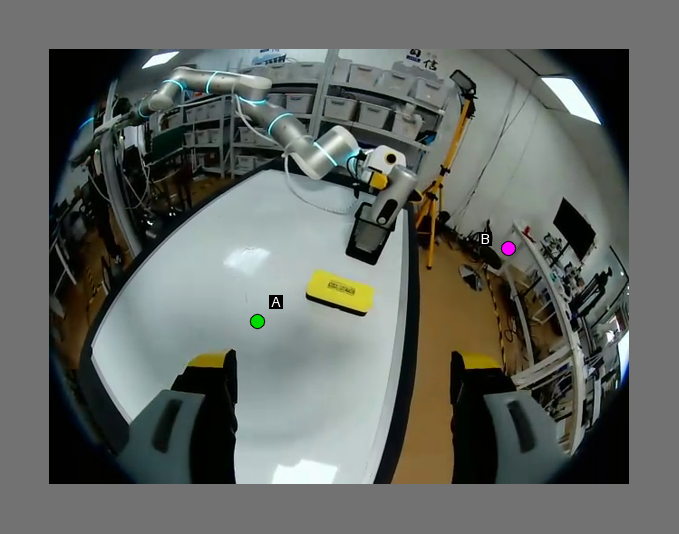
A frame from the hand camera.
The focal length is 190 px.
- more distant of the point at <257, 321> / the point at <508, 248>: point at <508, 248>
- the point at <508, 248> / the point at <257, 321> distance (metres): 3.372
